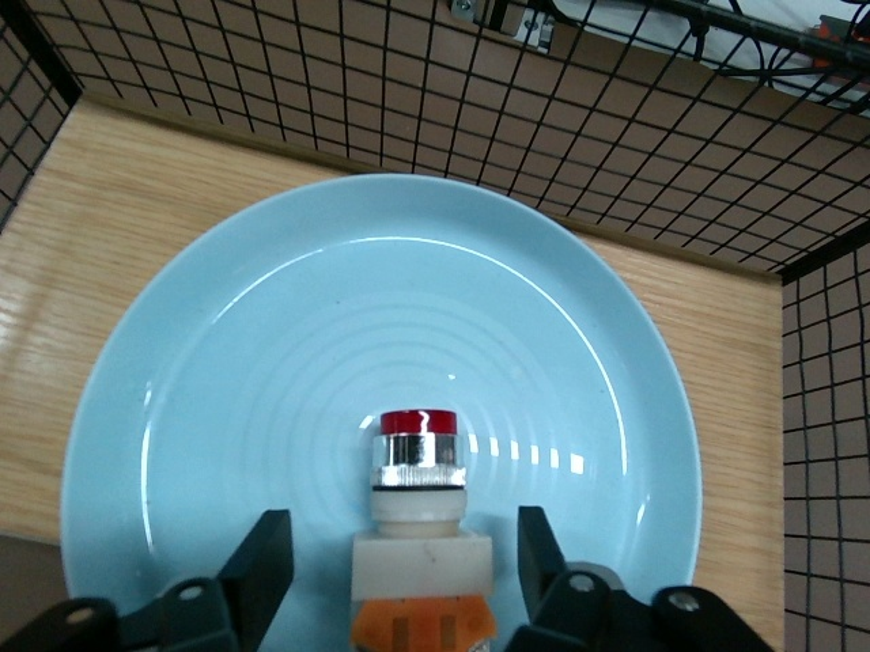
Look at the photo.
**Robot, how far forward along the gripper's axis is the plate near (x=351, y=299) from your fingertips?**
24mm

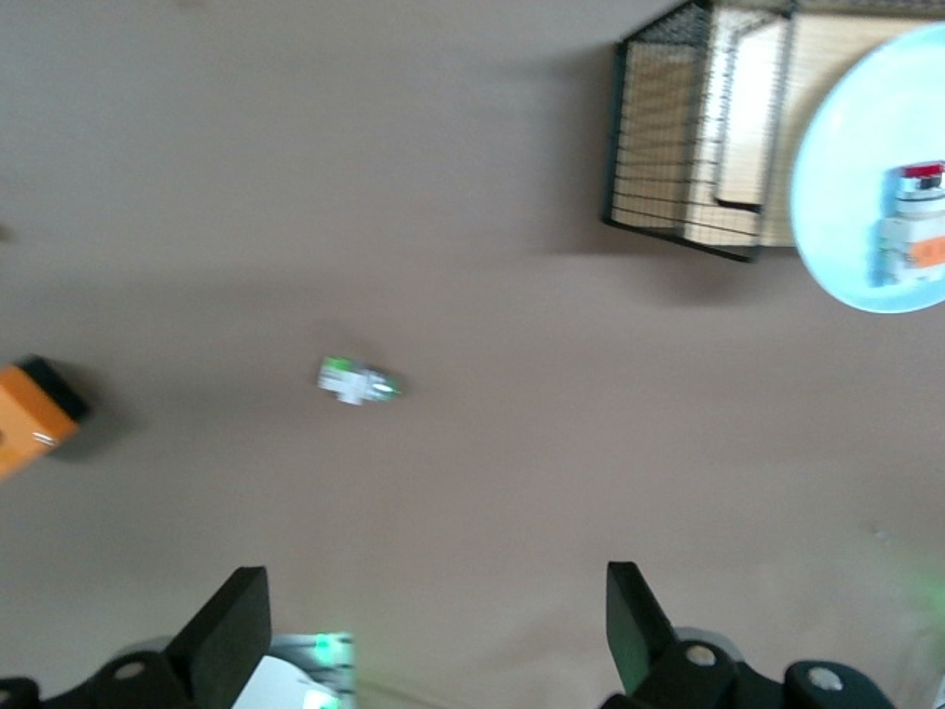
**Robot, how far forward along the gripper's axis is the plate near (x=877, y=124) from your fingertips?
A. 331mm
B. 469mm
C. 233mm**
C

